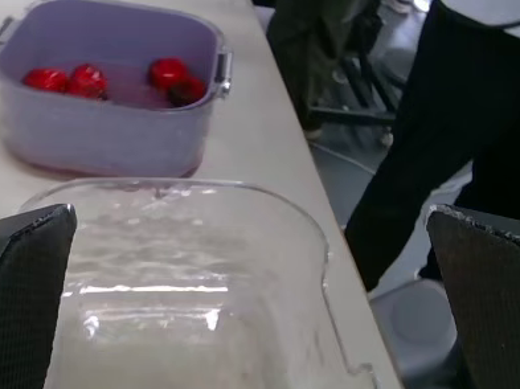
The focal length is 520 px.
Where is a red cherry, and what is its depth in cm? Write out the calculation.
Location: (50, 80)
Endpoints: (27, 76), (67, 81)
Apparent span = sqrt((67 - 27)^2 + (81 - 76)^2) = 40 px
Actual span: about 2.8 cm
Distance = focal length * actual span / apparent span = 520 * 2.8 / 40 = 36.4 cm
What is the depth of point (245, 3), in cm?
67.6
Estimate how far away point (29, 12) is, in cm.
39.0
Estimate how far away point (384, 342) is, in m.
0.297
